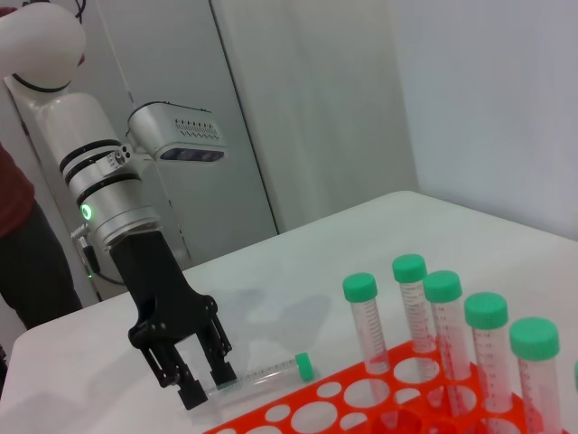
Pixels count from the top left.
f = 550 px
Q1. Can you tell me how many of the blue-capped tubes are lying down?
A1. The caps are green, not blue; one tube is lying down.

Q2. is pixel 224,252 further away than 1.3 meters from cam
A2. yes

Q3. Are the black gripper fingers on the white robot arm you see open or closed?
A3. Open, with the fingers apart.

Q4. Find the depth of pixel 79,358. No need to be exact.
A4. 0.6 meters

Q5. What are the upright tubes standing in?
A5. A red rack with round holes.

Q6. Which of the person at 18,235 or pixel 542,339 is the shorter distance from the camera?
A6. pixel 542,339

